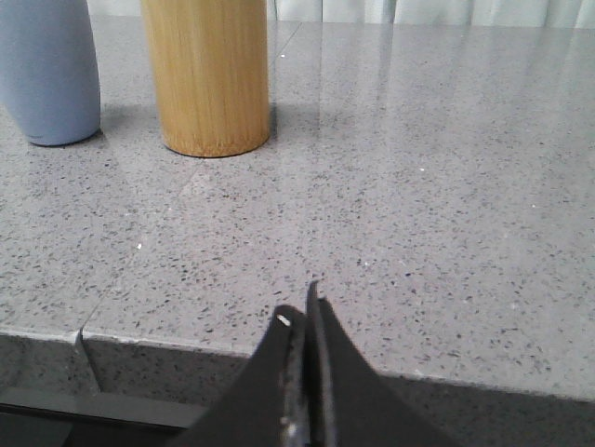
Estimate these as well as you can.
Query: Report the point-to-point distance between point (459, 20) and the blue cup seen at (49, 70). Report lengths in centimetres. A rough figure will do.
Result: approx. 58 centimetres
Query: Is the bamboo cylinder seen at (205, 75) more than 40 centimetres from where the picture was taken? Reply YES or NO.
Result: NO
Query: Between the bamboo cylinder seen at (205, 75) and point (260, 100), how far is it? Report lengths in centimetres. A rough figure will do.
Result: approx. 5 centimetres
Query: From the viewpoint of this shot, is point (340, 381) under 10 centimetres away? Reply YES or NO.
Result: YES
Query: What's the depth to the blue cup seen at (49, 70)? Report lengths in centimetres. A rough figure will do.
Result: approx. 30 centimetres
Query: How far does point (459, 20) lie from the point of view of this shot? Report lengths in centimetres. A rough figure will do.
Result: approx. 67 centimetres
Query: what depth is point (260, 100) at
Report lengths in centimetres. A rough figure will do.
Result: approx. 32 centimetres
